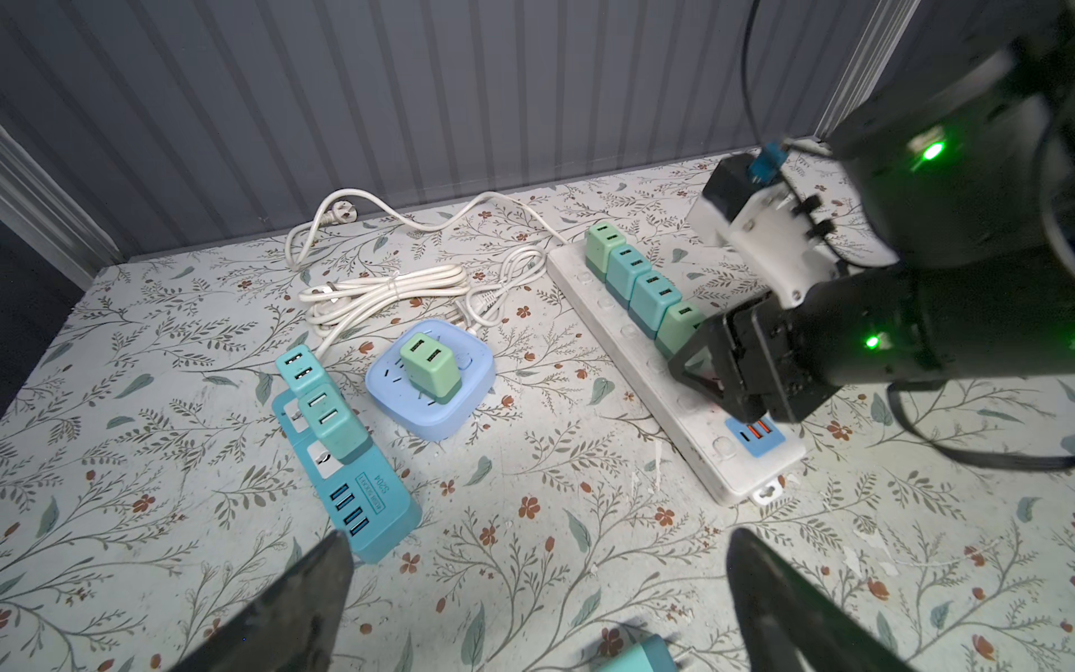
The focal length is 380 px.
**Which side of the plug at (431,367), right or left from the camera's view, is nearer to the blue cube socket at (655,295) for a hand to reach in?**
right

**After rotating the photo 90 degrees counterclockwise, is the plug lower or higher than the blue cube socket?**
lower

